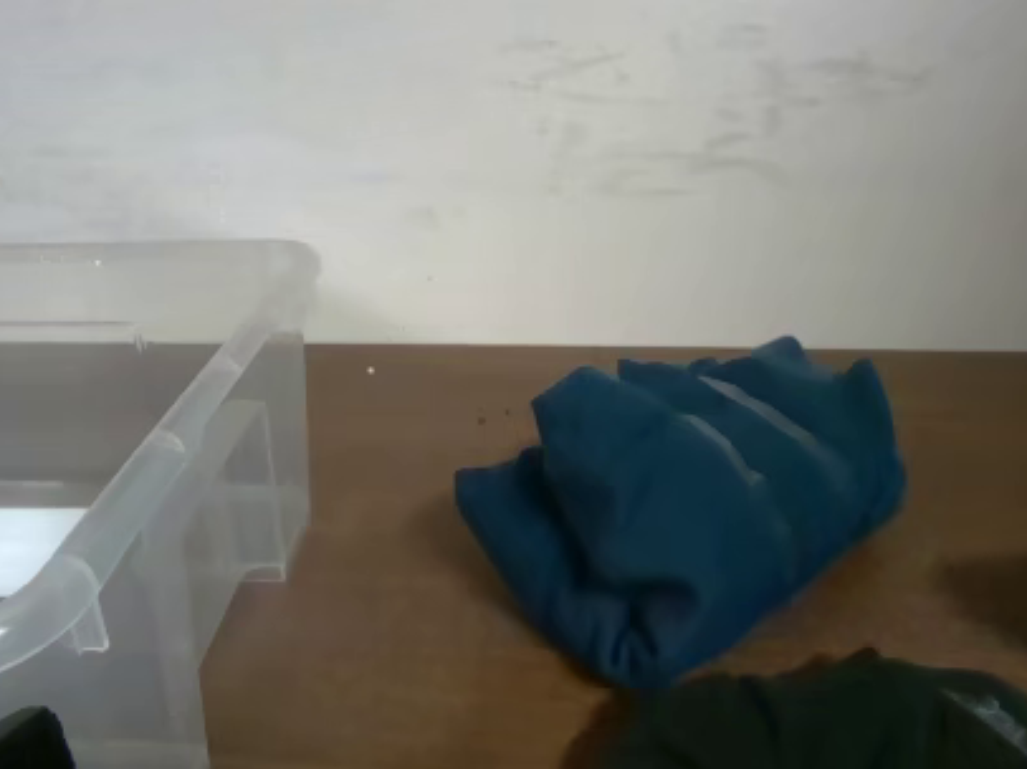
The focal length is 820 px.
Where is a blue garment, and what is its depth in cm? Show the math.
Location: (712, 471)
Opposite edges: (603, 373), (786, 599)
Size in pixels = √((786 − 603)² + (599 − 373)²) = 291 px
Actual size ≈ 11.6 cm
Depth = focal length × actual size / size in pixels = 820 × 11.6 / 291 = 32.7 cm
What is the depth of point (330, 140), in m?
0.559
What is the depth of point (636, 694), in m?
0.318
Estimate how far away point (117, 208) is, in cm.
59.8
